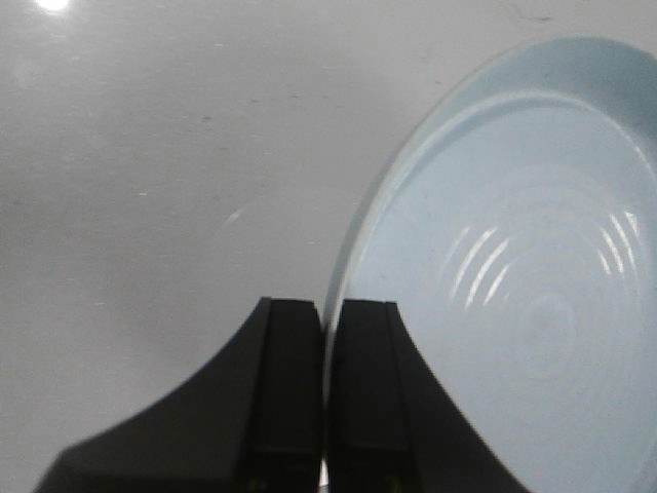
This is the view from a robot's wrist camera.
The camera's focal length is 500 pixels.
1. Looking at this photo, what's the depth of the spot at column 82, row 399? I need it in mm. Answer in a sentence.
The distance between the lens and the spot at column 82, row 399 is 214 millimeters.
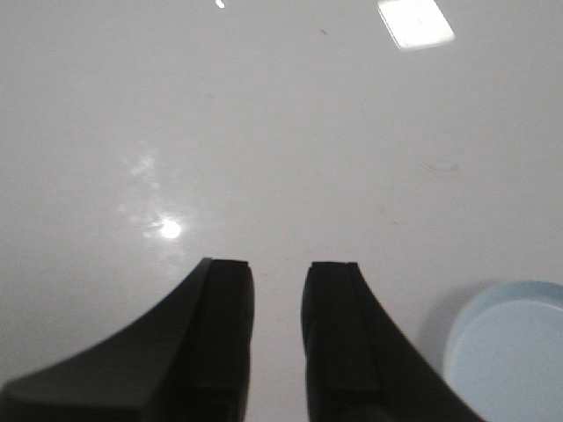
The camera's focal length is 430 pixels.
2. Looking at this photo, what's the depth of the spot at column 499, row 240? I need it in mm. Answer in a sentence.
The distance between the lens and the spot at column 499, row 240 is 396 millimeters.
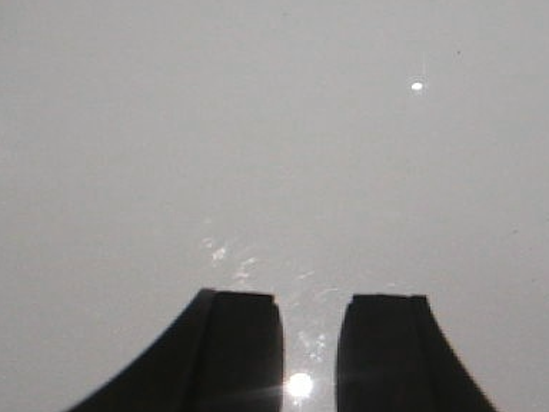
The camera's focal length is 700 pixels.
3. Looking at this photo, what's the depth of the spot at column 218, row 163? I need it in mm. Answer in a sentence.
The distance between the lens and the spot at column 218, row 163 is 518 millimeters.
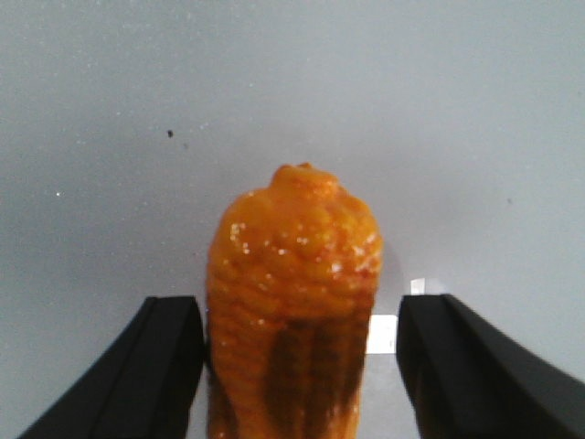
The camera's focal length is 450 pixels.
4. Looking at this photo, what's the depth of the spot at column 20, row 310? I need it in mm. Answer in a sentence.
The distance between the lens and the spot at column 20, row 310 is 144 millimeters.
